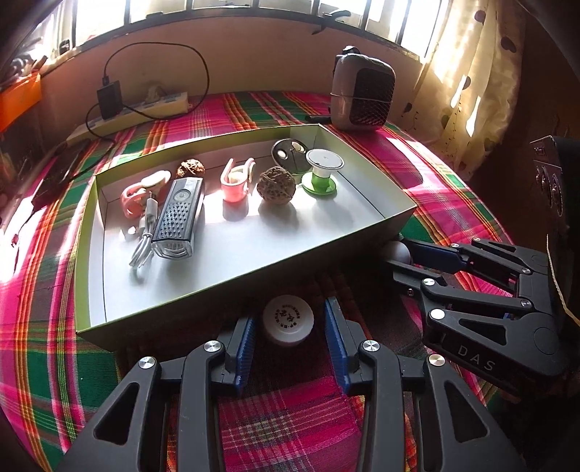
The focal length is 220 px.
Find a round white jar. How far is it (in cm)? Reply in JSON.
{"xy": [288, 320], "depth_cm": 11.0}
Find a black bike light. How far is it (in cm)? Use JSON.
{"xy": [178, 218], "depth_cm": 13.2}
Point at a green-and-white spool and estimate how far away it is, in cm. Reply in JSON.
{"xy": [321, 173], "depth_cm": 18.5}
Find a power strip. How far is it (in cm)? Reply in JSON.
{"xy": [145, 109], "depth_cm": 27.1}
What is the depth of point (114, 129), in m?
0.261
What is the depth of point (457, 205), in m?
0.245
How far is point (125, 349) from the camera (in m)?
0.097
